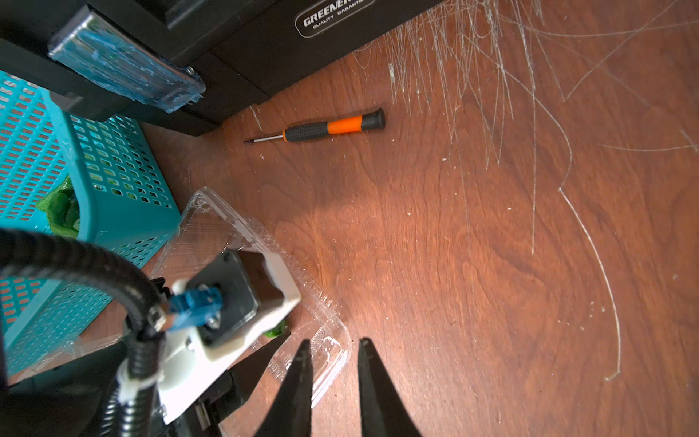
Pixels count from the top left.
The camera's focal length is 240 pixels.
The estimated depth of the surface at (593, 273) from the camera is 0.157 m.
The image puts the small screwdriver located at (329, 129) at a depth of 0.213 m.
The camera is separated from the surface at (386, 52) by 0.206 m.
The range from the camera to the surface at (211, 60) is 0.177 m.
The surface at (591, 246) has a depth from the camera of 0.158 m.
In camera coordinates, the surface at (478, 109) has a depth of 0.182 m.
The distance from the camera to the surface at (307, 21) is 0.170 m.
